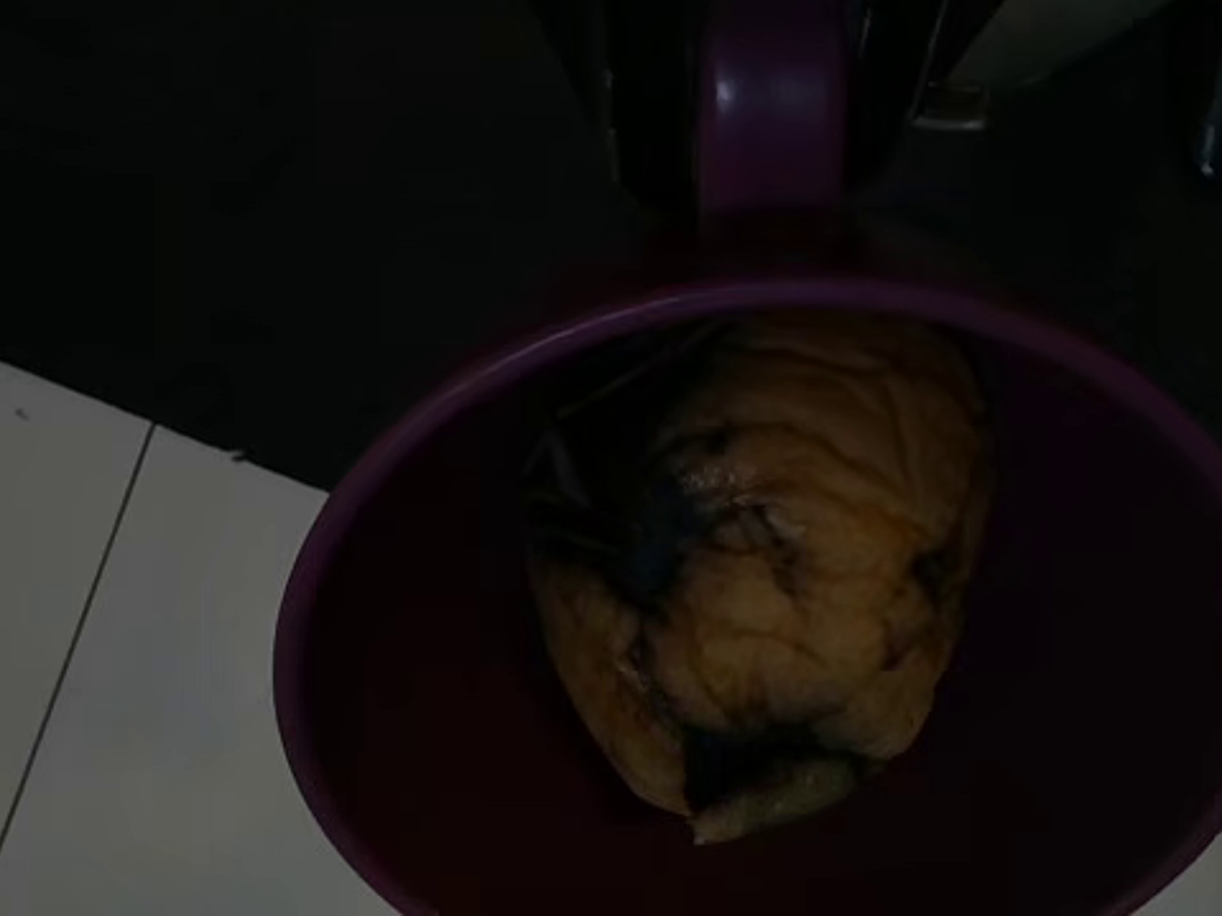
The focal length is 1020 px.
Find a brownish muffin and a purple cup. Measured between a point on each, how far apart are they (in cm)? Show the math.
Brownish muffin: pixel (753, 616), depth ≈ 10.2 cm
Purple cup: pixel (1093, 743), depth ≈ 11.8 cm
Gap across the image ≈ 4.7 cm
Depth gap = 11.8 − 10.2 = 1.6 cm
Total distance = √(gap across the image² + depth gap²) = √(4.7² + 1.6²) = 5.0 cm
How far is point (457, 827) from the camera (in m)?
0.119
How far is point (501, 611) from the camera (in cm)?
13.9
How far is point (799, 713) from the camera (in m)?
0.104
